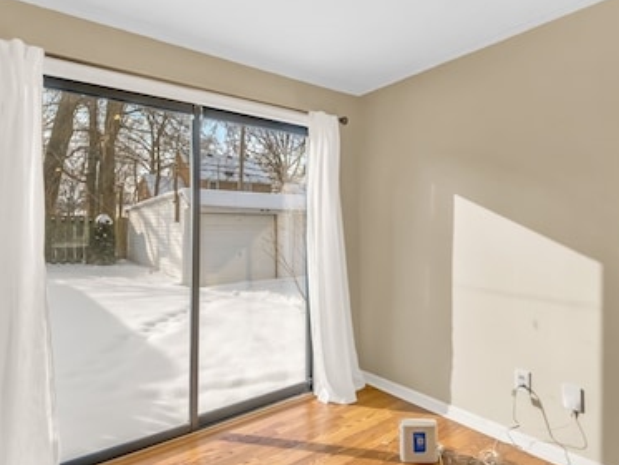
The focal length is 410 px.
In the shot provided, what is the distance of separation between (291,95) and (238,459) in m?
2.47

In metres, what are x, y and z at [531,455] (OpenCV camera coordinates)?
(1.28, 1.28, 2.25)

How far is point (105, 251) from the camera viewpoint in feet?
8.19

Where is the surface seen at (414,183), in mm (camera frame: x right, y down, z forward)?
(814, -372, 3077)

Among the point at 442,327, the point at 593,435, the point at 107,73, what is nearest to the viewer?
the point at 593,435

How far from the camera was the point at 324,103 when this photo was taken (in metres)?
3.35

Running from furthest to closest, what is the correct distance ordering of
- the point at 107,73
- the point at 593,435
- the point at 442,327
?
the point at 442,327 > the point at 107,73 > the point at 593,435

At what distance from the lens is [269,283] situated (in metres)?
3.19

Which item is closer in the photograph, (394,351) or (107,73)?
(107,73)

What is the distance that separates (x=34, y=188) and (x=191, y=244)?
0.90 metres

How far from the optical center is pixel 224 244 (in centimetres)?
295

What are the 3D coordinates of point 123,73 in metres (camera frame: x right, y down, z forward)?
(-1.02, -0.89, 2.45)

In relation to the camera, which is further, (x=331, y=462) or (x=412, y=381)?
(x=412, y=381)

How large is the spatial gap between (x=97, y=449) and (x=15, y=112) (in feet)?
6.08

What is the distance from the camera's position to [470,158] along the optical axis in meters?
2.65

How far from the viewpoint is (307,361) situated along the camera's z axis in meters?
3.36

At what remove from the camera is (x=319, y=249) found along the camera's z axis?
317 centimetres

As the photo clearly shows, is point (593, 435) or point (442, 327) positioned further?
point (442, 327)

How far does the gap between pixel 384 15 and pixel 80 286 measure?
228 cm

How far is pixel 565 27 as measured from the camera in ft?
7.02

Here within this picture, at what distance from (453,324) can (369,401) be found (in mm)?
913

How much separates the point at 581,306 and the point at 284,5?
2.26 m

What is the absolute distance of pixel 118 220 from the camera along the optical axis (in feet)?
8.30
